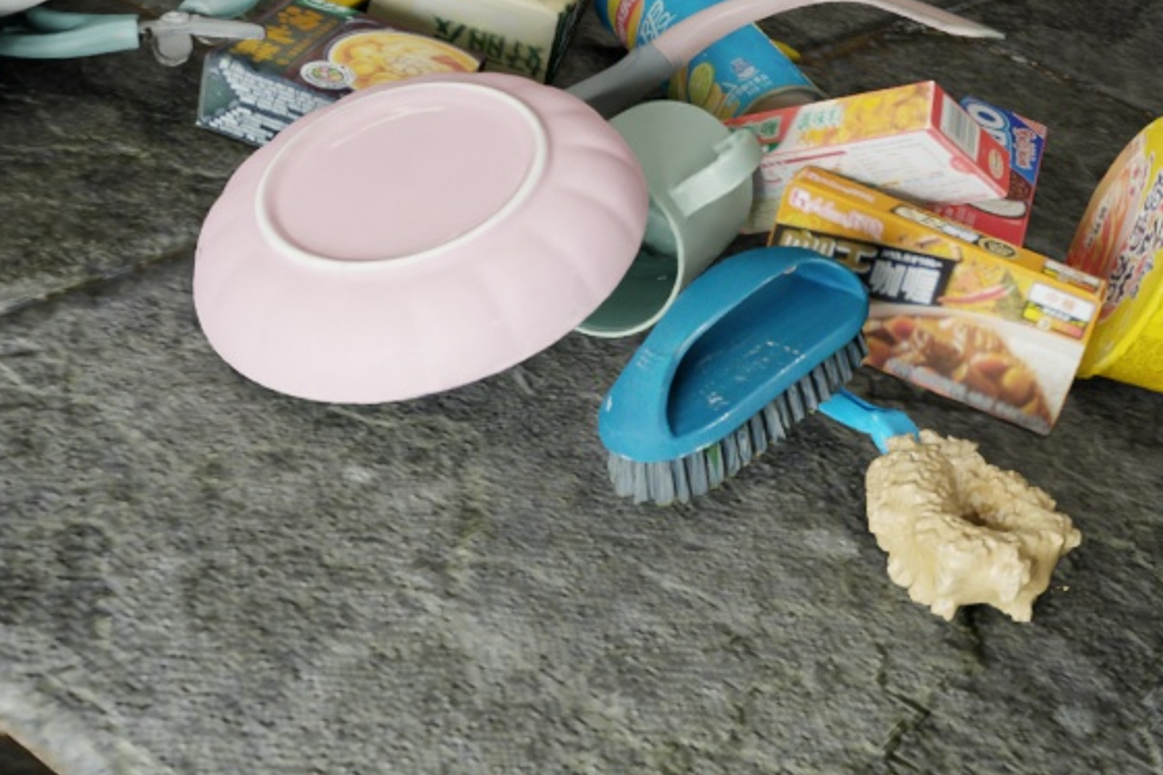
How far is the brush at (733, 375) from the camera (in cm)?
76.1
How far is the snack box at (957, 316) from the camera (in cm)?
88.4
